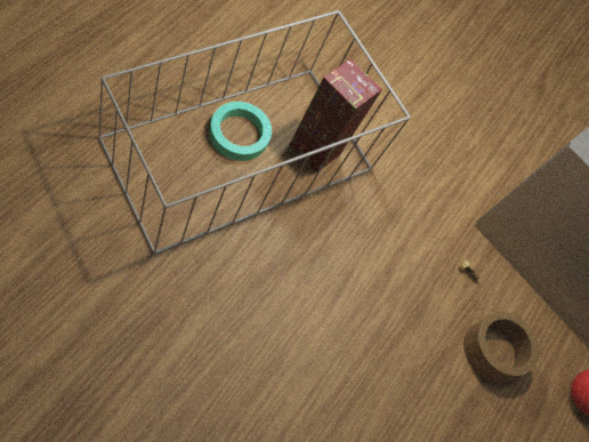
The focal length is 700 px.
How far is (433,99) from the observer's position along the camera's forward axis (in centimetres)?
135.4

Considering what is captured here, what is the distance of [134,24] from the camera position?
124.4 cm

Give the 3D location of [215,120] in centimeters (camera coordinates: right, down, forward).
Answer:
(-13.5, -17.2, 117.4)

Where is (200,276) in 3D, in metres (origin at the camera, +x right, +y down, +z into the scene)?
(-0.146, 0.086, 1.075)

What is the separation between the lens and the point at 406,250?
3.920 ft

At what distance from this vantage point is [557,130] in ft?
4.60

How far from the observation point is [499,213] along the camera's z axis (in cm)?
119.1

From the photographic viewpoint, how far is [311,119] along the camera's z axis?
1.13 meters

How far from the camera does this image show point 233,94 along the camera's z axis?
4.035 feet

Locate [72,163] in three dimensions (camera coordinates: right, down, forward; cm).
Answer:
(-35.8, -9.2, 109.5)

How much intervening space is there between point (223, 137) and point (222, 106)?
62 mm

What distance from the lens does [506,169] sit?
4.353 ft

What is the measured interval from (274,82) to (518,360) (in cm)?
62.2

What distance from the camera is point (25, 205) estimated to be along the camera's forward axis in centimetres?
104.5
